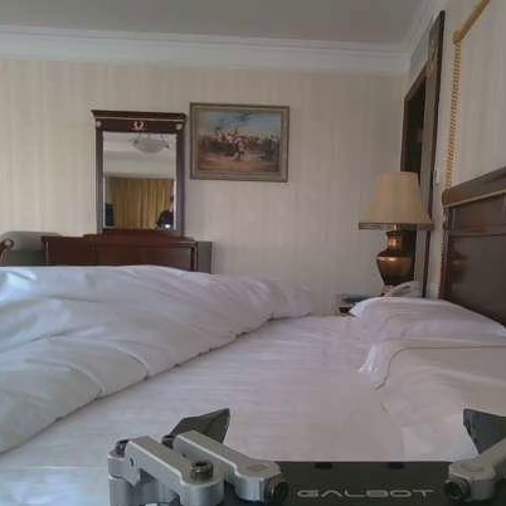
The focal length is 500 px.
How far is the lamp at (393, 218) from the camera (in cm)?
288.5
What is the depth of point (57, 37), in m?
3.900
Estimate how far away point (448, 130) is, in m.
2.595
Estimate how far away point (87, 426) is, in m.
0.876
